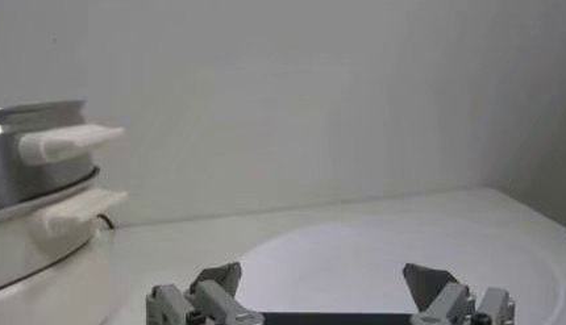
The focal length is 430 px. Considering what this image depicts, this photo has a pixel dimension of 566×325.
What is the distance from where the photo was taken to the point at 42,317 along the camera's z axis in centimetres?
35.5

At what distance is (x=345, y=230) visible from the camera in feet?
1.858

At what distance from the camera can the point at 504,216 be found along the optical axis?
600 millimetres

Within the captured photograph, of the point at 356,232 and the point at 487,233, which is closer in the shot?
the point at 487,233

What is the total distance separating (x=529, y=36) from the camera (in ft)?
2.326

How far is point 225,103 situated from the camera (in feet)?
2.396

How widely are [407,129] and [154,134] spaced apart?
434mm

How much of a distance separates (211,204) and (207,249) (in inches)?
6.24

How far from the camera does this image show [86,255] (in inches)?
15.98

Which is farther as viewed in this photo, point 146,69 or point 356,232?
point 146,69

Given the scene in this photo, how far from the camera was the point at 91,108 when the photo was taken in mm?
737

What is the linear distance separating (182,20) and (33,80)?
0.269 m

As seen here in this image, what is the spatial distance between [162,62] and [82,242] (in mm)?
392

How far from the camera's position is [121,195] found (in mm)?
414

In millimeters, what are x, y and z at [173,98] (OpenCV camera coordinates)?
(-182, -107, 730)

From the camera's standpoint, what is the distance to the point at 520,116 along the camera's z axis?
0.738m

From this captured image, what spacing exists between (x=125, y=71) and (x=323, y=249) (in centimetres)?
44.4

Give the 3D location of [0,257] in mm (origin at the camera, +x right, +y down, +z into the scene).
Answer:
(-212, 71, 331)

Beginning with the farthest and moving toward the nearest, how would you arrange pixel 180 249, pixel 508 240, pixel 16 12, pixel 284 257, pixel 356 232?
pixel 16 12
pixel 180 249
pixel 356 232
pixel 284 257
pixel 508 240

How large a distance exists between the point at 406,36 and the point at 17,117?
57.7 centimetres

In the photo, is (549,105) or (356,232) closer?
(356,232)

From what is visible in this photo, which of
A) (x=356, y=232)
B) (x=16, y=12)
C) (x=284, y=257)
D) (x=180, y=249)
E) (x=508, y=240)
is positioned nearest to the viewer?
(x=508, y=240)

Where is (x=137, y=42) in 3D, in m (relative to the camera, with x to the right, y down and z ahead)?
(-0.235, -0.194, 0.713)
